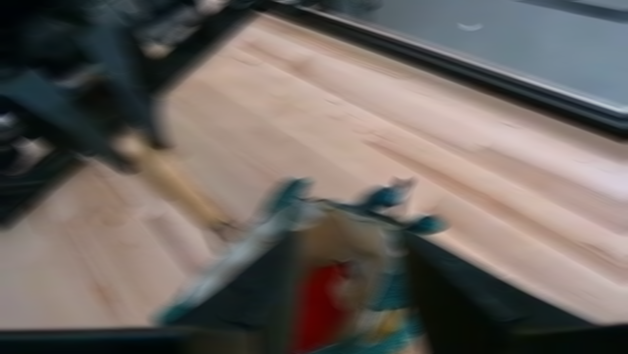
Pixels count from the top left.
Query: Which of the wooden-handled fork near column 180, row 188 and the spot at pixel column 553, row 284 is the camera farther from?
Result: spot at pixel column 553, row 284
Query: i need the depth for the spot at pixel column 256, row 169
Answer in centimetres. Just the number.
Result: 52.0
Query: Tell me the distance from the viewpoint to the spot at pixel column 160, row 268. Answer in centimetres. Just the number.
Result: 47.7
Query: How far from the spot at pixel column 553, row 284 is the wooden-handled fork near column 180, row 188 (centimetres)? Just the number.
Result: 32.6
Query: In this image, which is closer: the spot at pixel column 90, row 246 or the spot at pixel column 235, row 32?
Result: spot at pixel column 90, row 246
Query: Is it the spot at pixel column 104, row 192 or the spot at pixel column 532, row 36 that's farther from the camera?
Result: spot at pixel column 532, row 36
